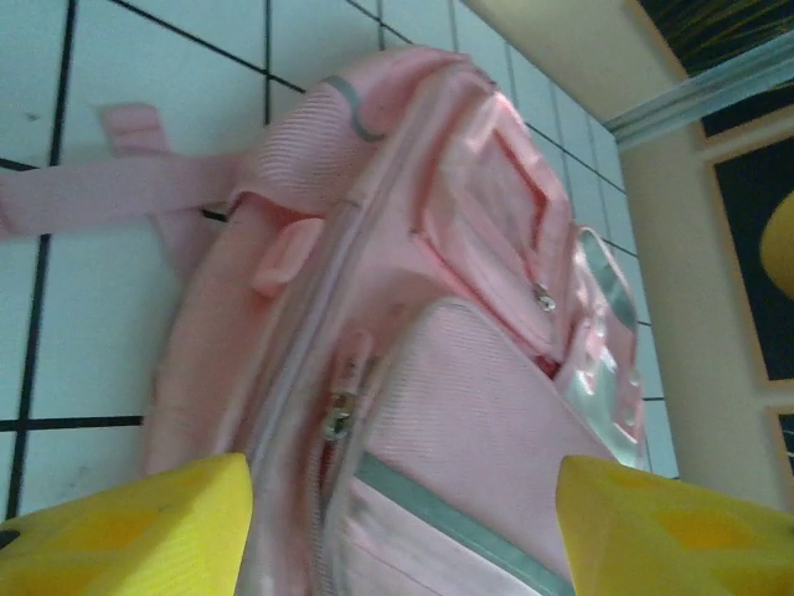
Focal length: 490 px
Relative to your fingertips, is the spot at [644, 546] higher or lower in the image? lower
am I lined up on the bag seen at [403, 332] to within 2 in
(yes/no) yes
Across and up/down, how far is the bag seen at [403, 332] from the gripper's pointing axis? 0.1 in to the right, 1.1 in down
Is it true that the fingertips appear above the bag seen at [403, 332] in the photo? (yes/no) no
